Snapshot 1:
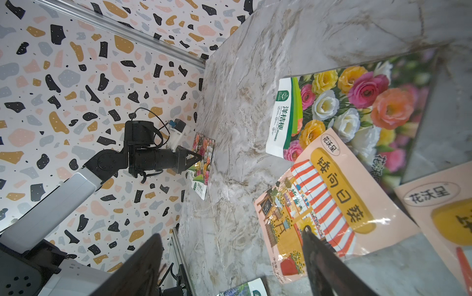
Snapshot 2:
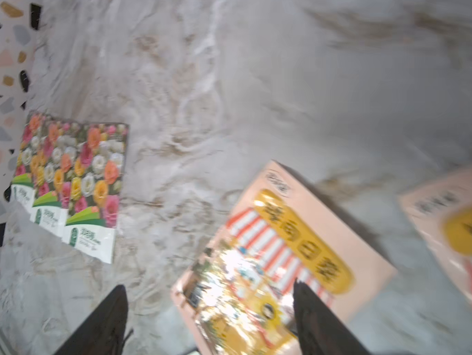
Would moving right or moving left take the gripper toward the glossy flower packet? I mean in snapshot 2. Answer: Left.
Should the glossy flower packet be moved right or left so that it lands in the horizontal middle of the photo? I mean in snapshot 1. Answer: Left.
